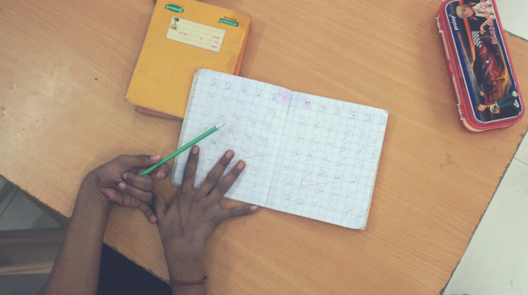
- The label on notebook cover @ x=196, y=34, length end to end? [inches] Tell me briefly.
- Physically, the label on notebook cover @ x=196, y=34 is about 3.2 in in length.
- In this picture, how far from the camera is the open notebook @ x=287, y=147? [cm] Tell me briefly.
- The distance from the camera to the open notebook @ x=287, y=147 is 55.1 cm.
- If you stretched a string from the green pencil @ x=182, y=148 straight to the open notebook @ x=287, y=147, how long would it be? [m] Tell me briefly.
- The estimated distance from the open notebook @ x=287, y=147 to the green pencil @ x=182, y=148 is 0.148 m.
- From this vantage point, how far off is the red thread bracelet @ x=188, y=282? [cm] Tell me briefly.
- From the lens, the red thread bracelet @ x=188, y=282 is about 53.5 cm away.
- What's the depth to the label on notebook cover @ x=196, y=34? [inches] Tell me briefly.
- From the viewpoint of this photo, the label on notebook cover @ x=196, y=34 is 22.1 in away.
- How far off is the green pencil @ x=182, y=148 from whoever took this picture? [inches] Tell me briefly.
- The estimated depth of the green pencil @ x=182, y=148 from the camera is 21.0 in.
